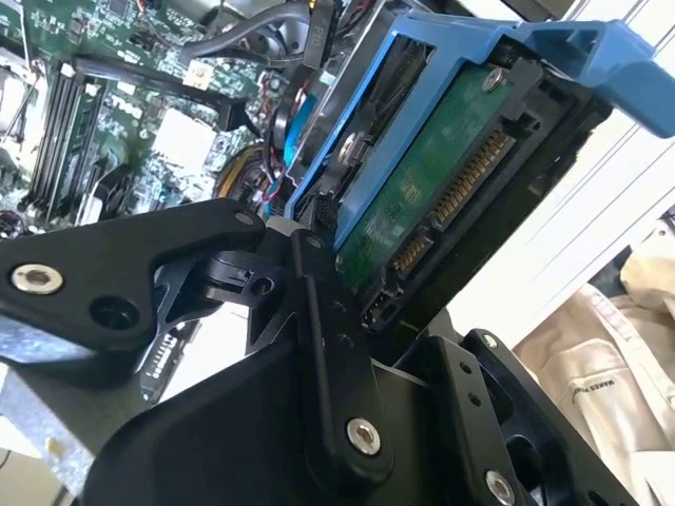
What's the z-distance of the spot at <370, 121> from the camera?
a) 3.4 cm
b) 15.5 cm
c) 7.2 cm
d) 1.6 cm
b)
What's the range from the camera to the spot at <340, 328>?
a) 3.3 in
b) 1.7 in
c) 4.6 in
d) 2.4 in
a)
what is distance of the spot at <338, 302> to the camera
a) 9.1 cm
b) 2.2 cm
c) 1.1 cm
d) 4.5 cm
a)
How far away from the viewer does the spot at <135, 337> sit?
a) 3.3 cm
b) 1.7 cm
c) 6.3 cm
c)
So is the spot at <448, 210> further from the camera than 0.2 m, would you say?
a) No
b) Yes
a)
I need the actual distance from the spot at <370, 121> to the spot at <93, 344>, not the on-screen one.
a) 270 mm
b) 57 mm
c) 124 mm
c)
